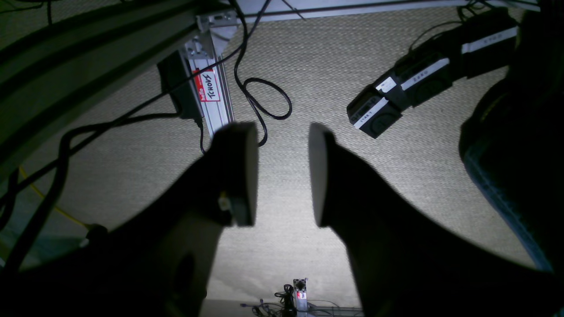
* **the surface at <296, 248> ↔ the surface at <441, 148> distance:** 0.732 m
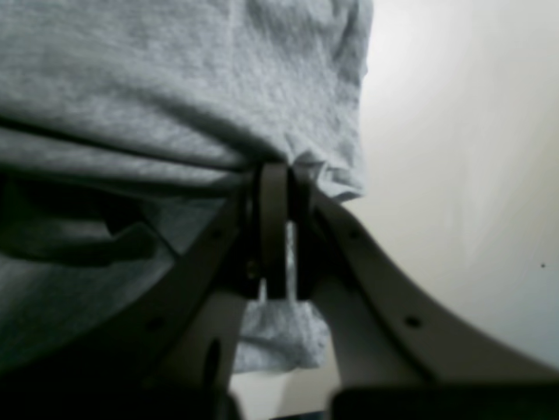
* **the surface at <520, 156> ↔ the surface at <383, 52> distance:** 0.171 m
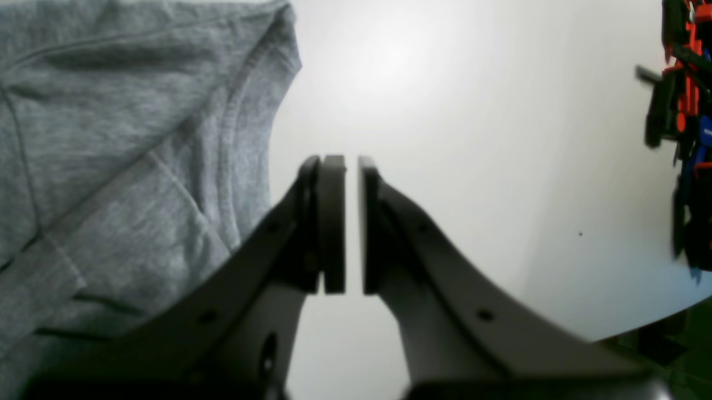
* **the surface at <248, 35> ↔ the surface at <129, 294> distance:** 0.150 m
